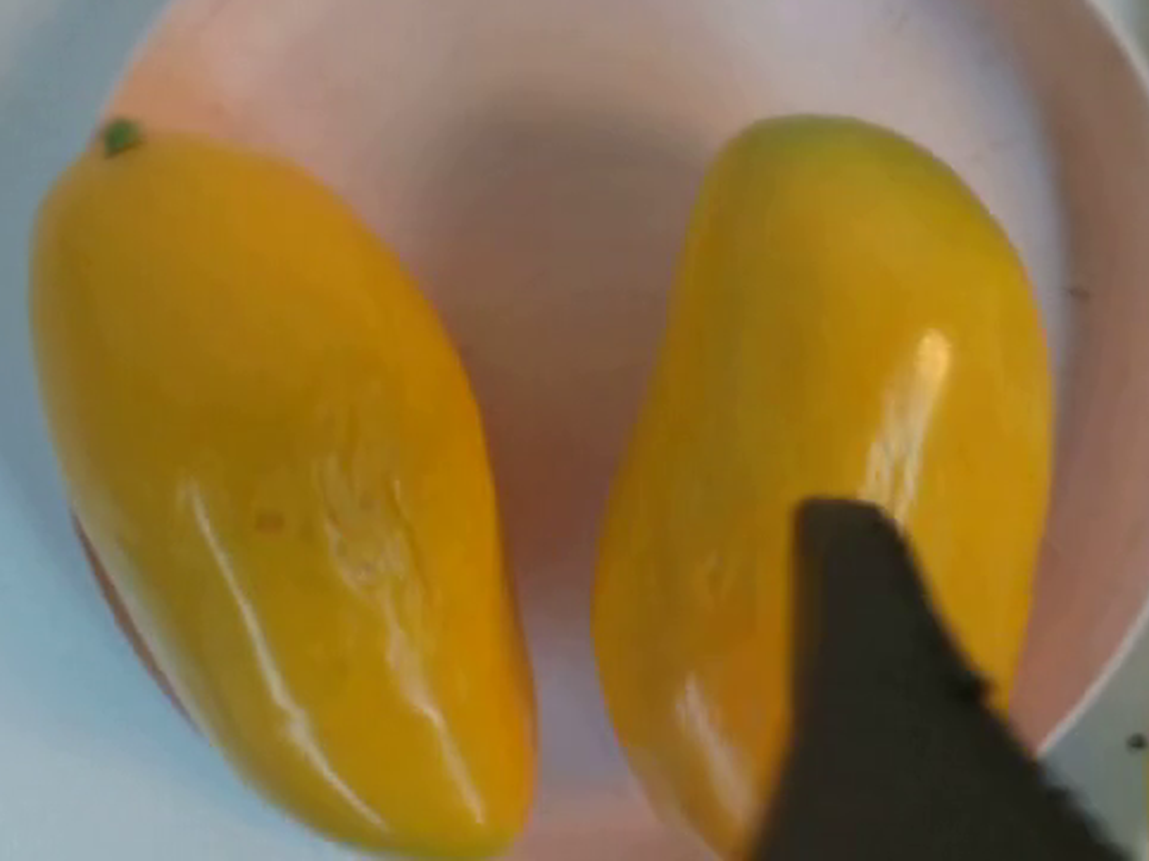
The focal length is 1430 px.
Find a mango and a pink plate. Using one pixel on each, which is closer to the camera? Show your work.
Mango: pixel (852, 350), depth: about 18.1 cm
Pink plate: pixel (507, 22), depth: about 23.1 cm
Compare the depths: 18.1 < 23.1
Answer: mango
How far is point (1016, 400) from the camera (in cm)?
18.9
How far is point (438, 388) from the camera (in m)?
0.199
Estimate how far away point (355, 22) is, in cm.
23.2
